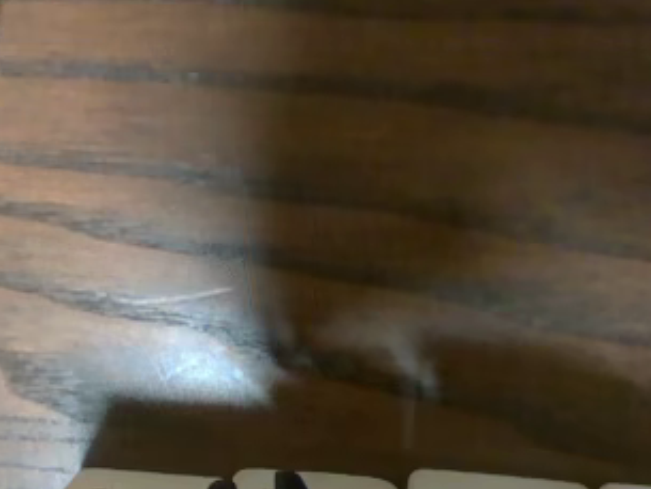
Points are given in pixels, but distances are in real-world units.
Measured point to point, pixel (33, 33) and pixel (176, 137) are 2.9 cm apart.
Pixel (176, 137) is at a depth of 11.2 cm.
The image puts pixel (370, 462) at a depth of 12.1 cm.
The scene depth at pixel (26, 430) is 12.4 cm.
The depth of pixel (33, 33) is 11.0 cm.
